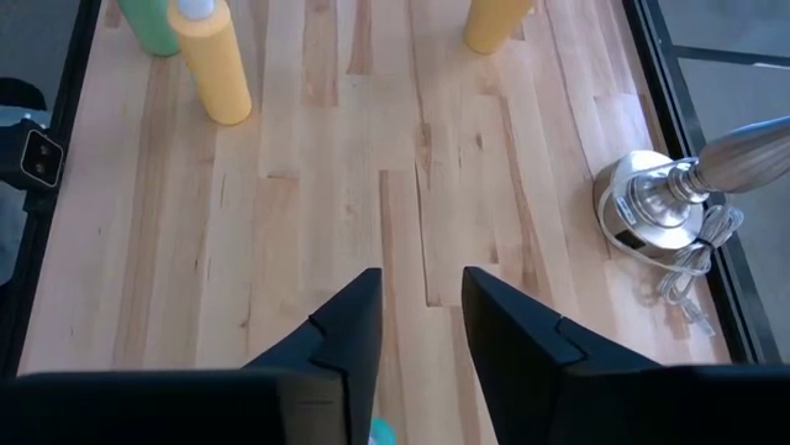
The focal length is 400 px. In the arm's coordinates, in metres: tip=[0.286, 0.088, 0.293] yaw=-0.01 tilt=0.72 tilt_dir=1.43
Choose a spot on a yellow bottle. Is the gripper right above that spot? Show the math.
Yellow bottle: at (217, 63)
Spot straight below the gripper: (366, 346)
Gap right in the picture ≈ -0.146 m
Gap up in the picture ≈ 0.231 m
Picture right, in the arm's axes = (cos(yaw), sin(yaw)) = (cos(-0.01), sin(-0.01)) = (1.000, -0.010)
Picture up, in the arm's axes = (-sin(yaw), cos(yaw)) = (0.010, 1.000)
Move = gap right × picture right + gap up × picture up = -0.146 × (1.000, -0.010) + 0.231 × (0.010, 1.000) = (-0.144, 0.232) m
New position = tip + move = (0.286, 0.088) + (-0.144, 0.232) = (0.142, 0.320) m
Length of the move = √((-0.144)² + 0.232²) = 0.273 m
Lined up (within 0.02 m)? 0.273 ≥ 0.02, so no
